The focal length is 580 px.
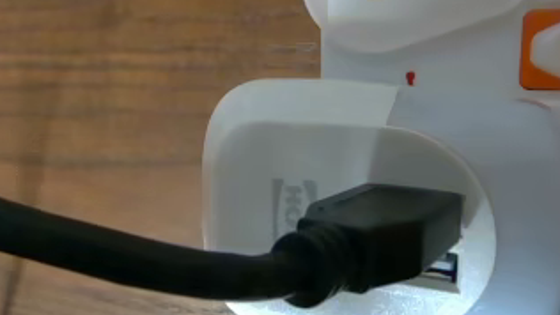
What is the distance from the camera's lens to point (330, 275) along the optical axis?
0.063 metres

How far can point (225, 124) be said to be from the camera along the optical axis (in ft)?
0.364

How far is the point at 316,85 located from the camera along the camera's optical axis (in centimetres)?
10.6

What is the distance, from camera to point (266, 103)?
107 mm

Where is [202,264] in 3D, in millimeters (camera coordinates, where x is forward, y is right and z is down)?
(55, -7, 10)

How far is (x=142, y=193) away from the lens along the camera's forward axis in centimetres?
19.3

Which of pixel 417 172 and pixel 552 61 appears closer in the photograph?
pixel 417 172

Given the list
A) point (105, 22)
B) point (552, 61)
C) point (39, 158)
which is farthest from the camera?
point (39, 158)

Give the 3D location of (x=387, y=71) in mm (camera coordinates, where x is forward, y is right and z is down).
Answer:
(126, 23, -19)

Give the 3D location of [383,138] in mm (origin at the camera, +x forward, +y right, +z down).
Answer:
(94, 17, -3)

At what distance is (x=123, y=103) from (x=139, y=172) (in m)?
0.024

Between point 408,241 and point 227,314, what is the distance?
0.127 metres

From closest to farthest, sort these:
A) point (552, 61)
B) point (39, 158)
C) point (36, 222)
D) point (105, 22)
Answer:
point (36, 222) < point (552, 61) < point (105, 22) < point (39, 158)

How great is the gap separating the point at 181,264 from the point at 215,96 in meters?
0.125

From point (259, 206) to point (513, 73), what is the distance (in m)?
0.057

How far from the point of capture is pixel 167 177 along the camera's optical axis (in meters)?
0.188

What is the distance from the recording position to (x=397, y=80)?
0.411 ft

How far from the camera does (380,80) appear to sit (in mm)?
127

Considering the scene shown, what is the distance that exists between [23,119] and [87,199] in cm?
4.0

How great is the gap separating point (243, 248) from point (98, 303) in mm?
121

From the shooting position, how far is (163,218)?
0.627 ft

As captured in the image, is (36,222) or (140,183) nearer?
(36,222)

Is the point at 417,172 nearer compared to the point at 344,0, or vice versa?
the point at 417,172
